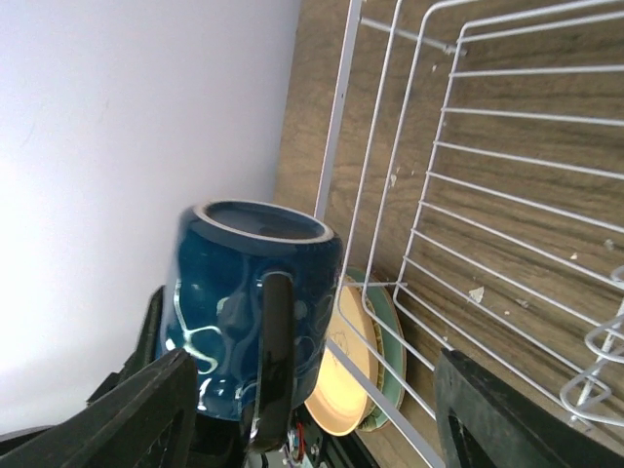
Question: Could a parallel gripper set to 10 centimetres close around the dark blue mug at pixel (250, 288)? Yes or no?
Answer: Yes

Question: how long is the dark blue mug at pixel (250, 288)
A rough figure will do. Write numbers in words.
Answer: Eleven centimetres

